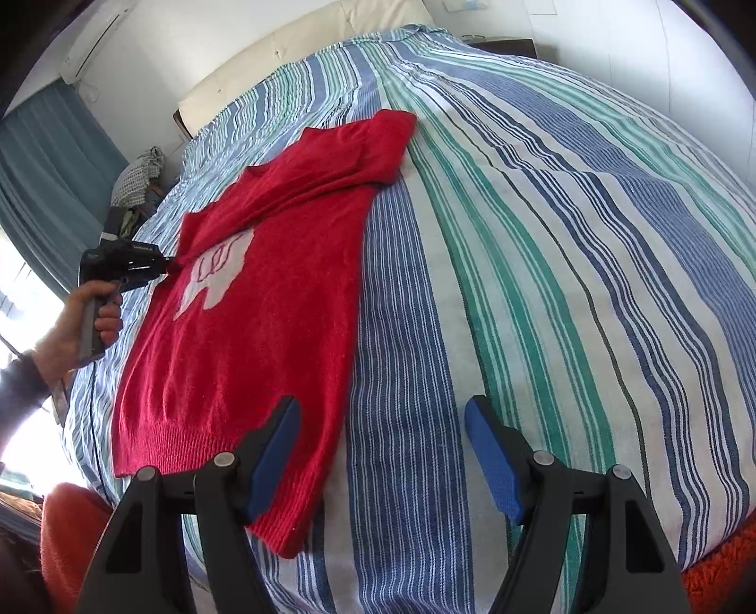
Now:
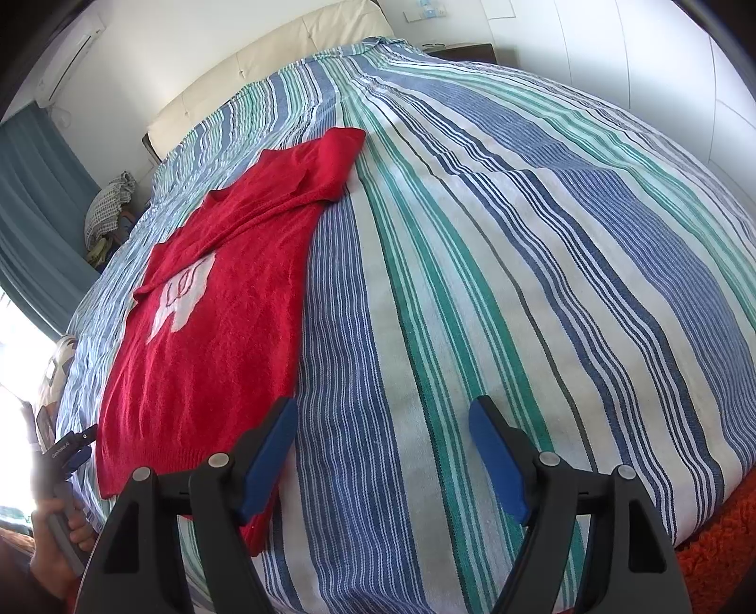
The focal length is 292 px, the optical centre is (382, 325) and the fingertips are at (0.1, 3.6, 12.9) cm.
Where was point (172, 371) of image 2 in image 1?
[204, 350]
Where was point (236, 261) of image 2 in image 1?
[280, 238]
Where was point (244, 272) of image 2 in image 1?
[290, 251]
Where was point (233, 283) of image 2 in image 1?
[276, 261]
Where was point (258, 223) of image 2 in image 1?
[302, 201]
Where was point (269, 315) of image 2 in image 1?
[321, 298]
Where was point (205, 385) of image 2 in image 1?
[242, 368]
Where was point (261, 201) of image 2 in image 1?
[305, 179]
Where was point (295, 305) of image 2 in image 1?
[352, 289]
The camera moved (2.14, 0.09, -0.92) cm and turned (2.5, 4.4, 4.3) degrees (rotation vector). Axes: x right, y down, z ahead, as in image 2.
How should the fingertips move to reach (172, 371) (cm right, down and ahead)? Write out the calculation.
Same point in image 1: (204, 350)
Lens distortion: too large to triangulate
Estimated depth ≈ 18.5 cm
Right of the camera ≈ -16.6 cm
Down from the camera ≈ 3.6 cm
From the fingertips = (right, down, depth) − fingertips = (-16.6, 3.6, 18.5) − (0.1, 3.6, 12.9) = (-16.7, 0.0, 5.6) cm
Is that point where the fingertips would close? no
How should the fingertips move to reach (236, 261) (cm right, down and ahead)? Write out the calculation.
Same point in image 1: (280, 238)
Lens distortion: too large to triangulate
Estimated depth ≈ 23.1 cm
Right of the camera ≈ -12.9 cm
Down from the camera ≈ -5.7 cm
From the fingertips = (right, down, depth) − fingertips = (-12.9, -5.7, 23.1) − (0.1, 3.6, 12.9) = (-13.0, -9.3, 10.2) cm
Is that point where the fingertips would close? no
